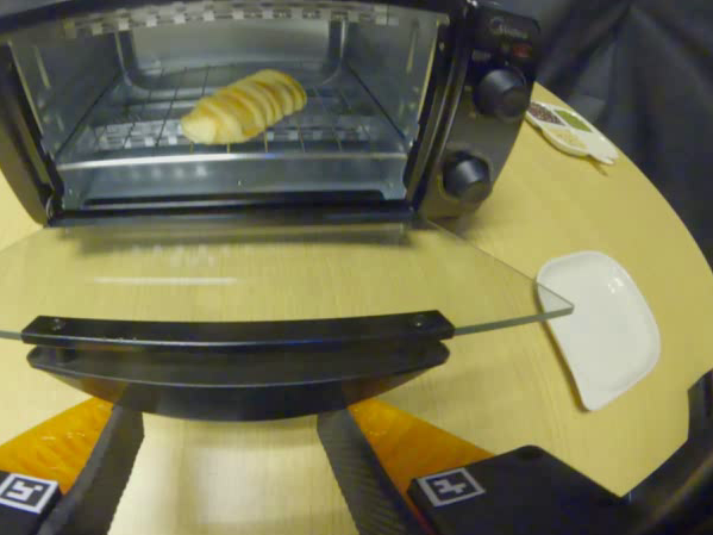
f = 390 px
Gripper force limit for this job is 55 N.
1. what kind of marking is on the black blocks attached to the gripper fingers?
black and white square tags
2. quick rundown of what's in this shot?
A gripper in front of an open Midea toaster oven with a ridged bread roll on the rack, on a light wood-look table with a white dish to the right.
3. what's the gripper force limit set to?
55 N
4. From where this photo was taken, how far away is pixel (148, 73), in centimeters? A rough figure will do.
The distance between the camera and pixel (148, 73) comes out to 33cm.
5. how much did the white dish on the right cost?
Can't tell the price from a photo.
